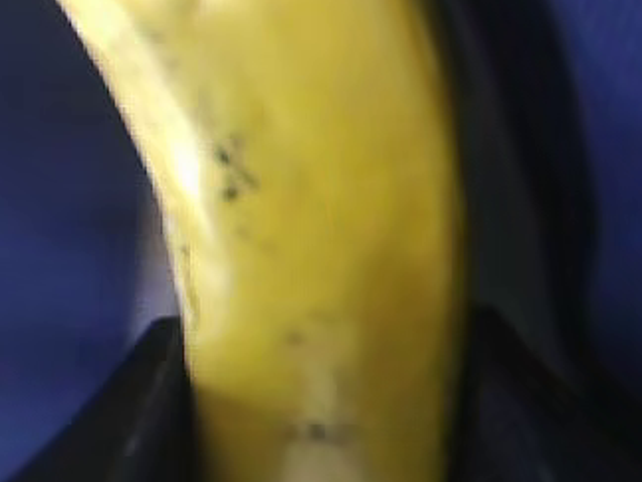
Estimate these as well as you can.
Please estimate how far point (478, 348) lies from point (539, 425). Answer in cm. Estimated: 1.6 cm.
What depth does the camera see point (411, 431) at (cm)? Its depth is about 9.6 cm.
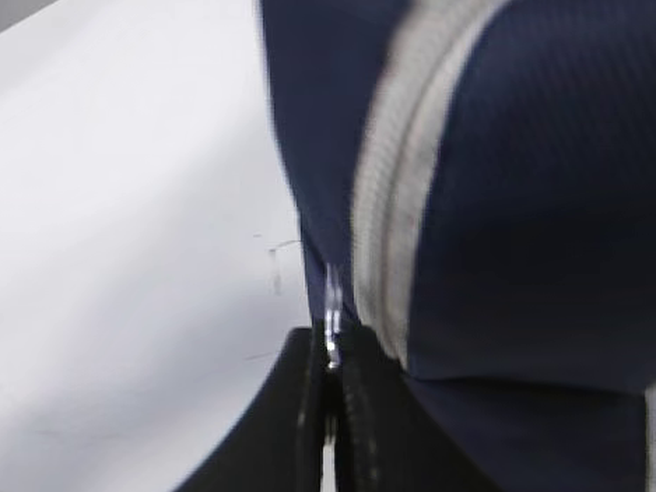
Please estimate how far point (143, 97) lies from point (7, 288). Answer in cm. Estimated: 17.1 cm.
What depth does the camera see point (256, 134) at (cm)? Its depth is about 41.4 cm.
